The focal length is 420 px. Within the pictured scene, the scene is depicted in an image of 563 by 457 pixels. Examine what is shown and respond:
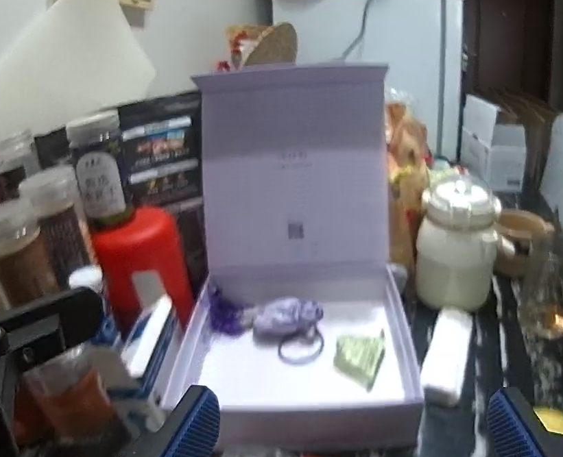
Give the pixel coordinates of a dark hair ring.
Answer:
(300,351)

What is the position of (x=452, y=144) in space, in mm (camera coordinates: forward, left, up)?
(1064, -455, 238)

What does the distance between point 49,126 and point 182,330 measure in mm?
331

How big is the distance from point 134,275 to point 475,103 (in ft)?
2.747

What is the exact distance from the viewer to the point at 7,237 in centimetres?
29.3

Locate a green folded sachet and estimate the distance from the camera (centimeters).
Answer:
(361,356), 40.9 centimeters

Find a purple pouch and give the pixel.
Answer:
[284, 318]

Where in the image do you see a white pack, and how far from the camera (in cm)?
[449,360], 38.6 cm

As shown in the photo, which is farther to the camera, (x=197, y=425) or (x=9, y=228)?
(x=9, y=228)

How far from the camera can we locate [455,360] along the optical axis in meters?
0.387

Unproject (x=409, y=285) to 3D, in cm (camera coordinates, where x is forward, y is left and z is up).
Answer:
(52.0, -16.3, -7.2)

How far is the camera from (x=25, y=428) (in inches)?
13.39

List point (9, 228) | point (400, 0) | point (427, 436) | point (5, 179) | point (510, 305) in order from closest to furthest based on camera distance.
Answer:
point (9, 228), point (427, 436), point (5, 179), point (510, 305), point (400, 0)

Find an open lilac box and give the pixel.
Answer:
(404, 356)

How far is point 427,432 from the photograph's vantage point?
33.1 centimetres

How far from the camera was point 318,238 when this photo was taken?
19.77 inches

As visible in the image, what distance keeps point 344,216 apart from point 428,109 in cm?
70.4

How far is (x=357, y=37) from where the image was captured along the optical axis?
1025mm

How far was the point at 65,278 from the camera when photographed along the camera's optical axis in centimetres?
36.4

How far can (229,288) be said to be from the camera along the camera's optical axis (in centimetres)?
52.2

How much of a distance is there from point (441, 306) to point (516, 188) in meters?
0.522

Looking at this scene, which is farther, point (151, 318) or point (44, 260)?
point (151, 318)
